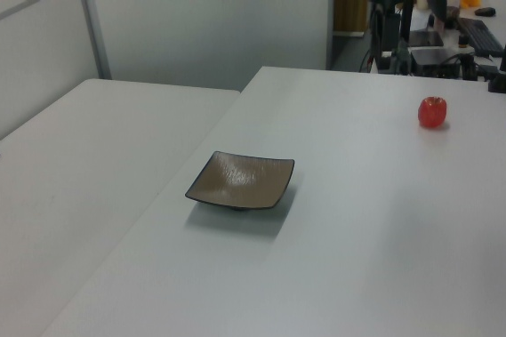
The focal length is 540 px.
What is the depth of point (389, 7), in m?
0.971
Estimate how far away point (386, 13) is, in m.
0.975
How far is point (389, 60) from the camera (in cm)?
100.6
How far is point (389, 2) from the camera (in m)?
0.966
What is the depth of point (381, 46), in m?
0.979
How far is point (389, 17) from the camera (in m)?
0.953
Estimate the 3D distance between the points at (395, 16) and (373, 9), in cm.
12.6
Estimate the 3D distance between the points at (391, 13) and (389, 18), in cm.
3.3
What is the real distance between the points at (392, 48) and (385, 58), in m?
0.030
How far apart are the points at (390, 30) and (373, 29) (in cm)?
11.1
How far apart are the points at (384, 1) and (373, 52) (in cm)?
14.2
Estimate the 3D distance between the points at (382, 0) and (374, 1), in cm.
1.5
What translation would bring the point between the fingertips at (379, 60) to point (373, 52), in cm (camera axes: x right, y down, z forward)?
-0.1, -2.6, 3.5
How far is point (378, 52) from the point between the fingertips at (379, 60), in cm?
4.4
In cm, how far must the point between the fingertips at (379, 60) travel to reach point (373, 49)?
4.5
